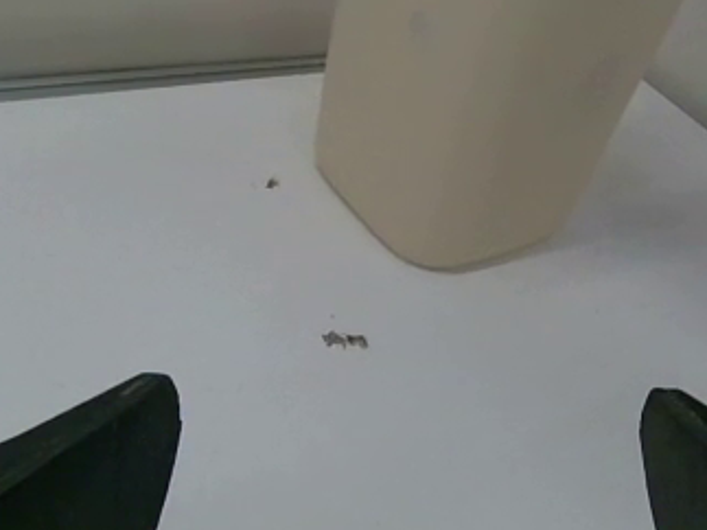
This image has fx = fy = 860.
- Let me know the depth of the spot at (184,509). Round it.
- Roughly 45 centimeters.
